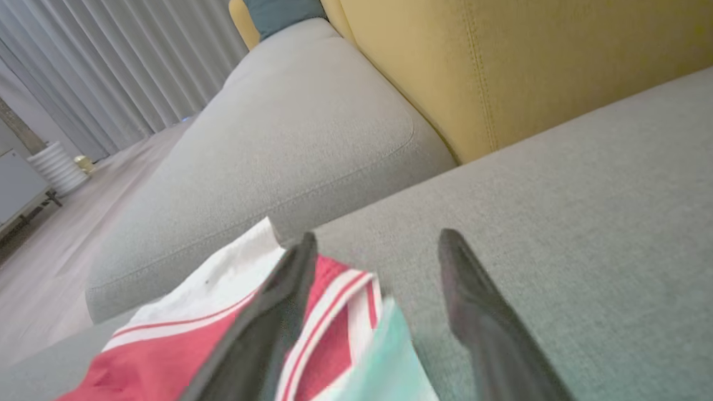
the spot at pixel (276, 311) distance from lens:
8.1 cm
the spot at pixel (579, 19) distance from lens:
31.7 cm
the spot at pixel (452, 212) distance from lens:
23.2 cm
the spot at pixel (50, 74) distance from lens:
316.7 cm
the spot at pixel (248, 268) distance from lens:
28.2 cm
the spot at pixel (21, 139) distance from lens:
272.7 cm
